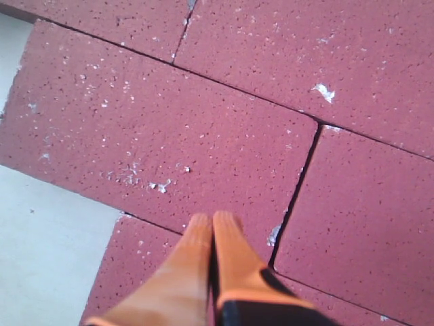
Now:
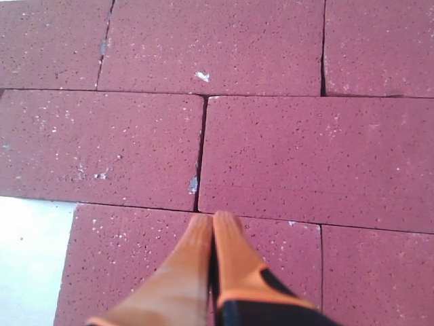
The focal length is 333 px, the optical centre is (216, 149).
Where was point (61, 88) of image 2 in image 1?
[122, 44]
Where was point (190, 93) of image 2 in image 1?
[301, 111]
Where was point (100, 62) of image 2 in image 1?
[186, 22]
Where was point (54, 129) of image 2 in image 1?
[105, 103]
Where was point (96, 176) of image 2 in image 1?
[153, 185]
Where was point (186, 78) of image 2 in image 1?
[301, 88]
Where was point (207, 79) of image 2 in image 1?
[330, 99]
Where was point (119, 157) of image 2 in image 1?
[187, 170]
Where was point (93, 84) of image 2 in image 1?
[170, 53]
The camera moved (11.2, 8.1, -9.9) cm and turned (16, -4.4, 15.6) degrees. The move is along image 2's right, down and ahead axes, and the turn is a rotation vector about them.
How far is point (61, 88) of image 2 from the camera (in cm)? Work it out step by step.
Same point in image 1: (122, 44)
Lens distortion: small
With the camera's turn undone = (122, 44) rotated by (-16, 4.4, -15.6) degrees = (141, 164)
Shift in x = 141 - 61 = 80 px
Pixels from centre = 141 - 216 = -75 px
Depth = (focal length · move right - pixels from centre · move ahead) / shift = (333 · 11.2 - (-75) · (-9.9)) / 80 = (3729.6 - 742.5) / 80 = 2987.1 / 80 = 37.3 cm
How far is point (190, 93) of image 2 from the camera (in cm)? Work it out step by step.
Same point in image 1: (301, 111)
Lens distortion: small
With the camera's turn undone = (301, 111) rotated by (-16, 4.4, -15.6) degrees = (327, 178)
Shift in x = 327 - 190 = 137 px
Pixels from centre = 327 - 216 = 111 px
Depth = (focal length · move right - pixels from centre · move ahead) / shift = (333 · 11.2 - 111 · (-9.9)) / 137 = (3729.6 - (-1098.9)) / 137 = 4828.5 / 137 = 35.2 cm
